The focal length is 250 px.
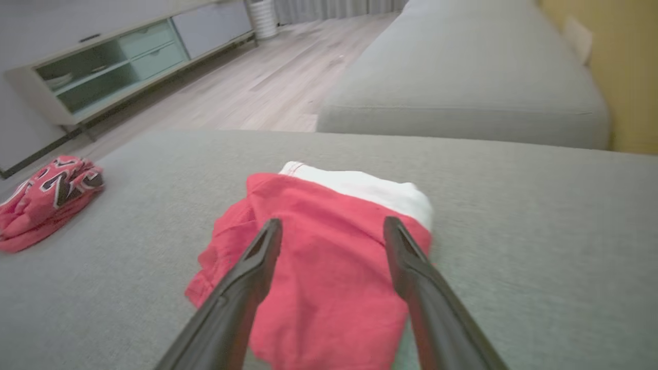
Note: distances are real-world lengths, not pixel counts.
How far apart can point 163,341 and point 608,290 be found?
0.325m

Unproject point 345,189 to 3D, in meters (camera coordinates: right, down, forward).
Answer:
(0.013, -0.013, 0.211)

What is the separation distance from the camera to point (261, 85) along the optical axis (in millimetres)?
1808

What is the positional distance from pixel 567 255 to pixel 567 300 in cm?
4.0

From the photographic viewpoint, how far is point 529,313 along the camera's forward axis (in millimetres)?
161

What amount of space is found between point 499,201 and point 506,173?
49mm

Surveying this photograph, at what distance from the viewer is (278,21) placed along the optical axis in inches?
141.28

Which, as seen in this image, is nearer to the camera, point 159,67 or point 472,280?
point 472,280

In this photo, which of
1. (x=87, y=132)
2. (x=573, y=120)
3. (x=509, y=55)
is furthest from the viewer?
(x=87, y=132)

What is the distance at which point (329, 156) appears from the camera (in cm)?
33.4

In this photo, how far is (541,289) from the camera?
170mm

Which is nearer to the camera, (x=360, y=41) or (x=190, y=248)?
(x=190, y=248)

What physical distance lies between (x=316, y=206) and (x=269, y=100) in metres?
1.572

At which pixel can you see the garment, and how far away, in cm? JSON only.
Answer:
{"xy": [329, 309], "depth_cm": 15.7}

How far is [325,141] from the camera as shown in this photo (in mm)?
375

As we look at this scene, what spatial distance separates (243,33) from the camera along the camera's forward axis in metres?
2.595

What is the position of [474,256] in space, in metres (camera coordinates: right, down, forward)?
(0.112, 0.040, 0.194)

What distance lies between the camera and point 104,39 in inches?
62.66
